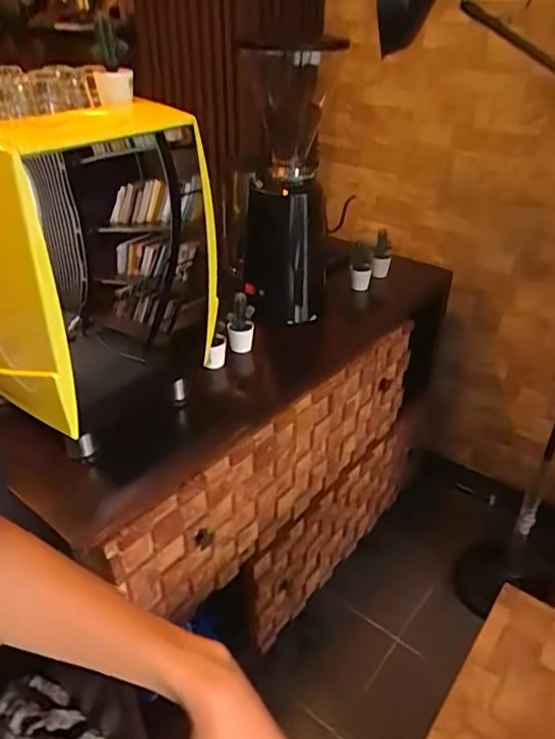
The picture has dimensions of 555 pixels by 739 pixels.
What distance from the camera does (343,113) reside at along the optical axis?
1.689 metres

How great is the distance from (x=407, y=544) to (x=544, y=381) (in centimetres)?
64.7

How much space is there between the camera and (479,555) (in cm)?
164.5

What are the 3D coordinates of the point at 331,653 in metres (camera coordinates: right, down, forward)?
(0.138, 0.719, 1.443)

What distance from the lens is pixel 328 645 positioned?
1.454 m

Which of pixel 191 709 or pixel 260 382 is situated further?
pixel 260 382

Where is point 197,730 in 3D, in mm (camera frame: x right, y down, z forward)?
(-55, 250, 394)

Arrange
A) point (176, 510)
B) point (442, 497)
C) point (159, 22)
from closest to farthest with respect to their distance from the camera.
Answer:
point (176, 510), point (159, 22), point (442, 497)

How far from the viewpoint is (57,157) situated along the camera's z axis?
64.65 inches

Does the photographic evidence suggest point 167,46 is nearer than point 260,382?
No

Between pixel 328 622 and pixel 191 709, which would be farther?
pixel 328 622

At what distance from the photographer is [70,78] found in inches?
30.40

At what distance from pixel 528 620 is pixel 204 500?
529mm

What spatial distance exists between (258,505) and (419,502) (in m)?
0.911

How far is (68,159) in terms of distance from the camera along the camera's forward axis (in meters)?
1.915

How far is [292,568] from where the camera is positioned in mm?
1355

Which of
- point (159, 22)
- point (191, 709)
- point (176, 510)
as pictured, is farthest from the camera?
point (159, 22)

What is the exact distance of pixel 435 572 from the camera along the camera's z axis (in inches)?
68.05

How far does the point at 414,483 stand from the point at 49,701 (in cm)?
130.9

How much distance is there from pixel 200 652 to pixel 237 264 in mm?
1147

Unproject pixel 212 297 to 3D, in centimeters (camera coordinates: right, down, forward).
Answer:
(-11.1, -12.3, 97.7)

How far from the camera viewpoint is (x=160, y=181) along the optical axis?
5.862 ft

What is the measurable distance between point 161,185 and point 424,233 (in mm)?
828
